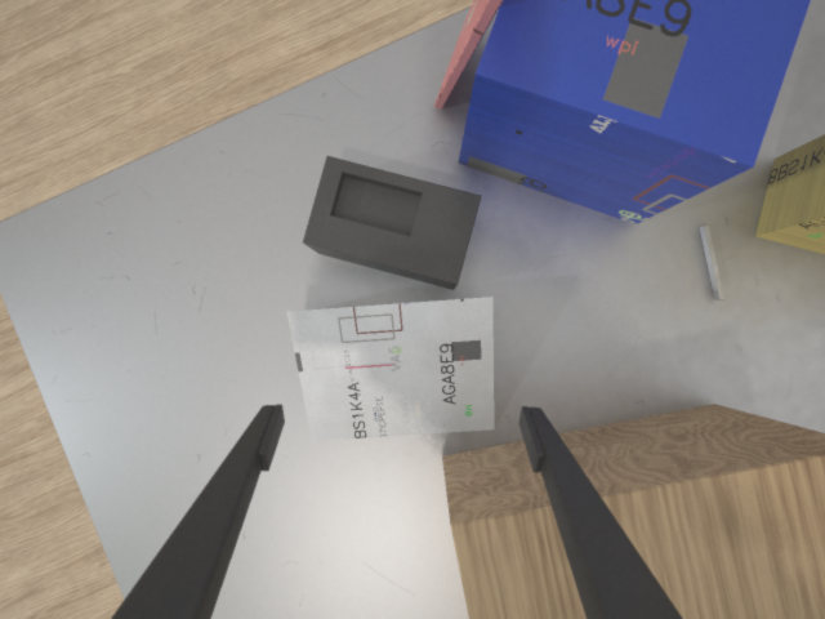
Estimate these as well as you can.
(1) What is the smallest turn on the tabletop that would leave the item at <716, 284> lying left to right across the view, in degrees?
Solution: 79°
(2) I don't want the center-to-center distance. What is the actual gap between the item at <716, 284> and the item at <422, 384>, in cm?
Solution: 10.4 centimetres
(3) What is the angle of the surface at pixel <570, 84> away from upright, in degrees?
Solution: 90°
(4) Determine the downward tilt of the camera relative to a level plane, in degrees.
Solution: 87°
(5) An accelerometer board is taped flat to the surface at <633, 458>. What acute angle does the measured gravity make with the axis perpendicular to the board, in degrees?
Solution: 90°
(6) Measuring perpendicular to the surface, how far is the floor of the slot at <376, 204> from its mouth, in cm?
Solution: 0.7 centimetres
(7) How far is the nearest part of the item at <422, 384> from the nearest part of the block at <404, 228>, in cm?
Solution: 0.6 centimetres
